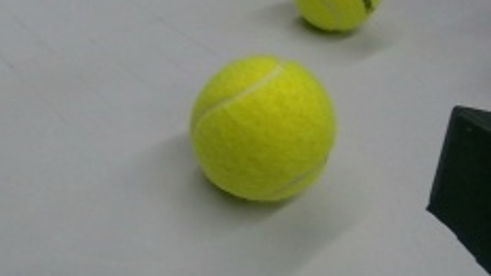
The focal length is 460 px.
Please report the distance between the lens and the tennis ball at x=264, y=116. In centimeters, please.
18.4 cm
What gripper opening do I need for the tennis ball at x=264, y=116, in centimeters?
6.4 cm
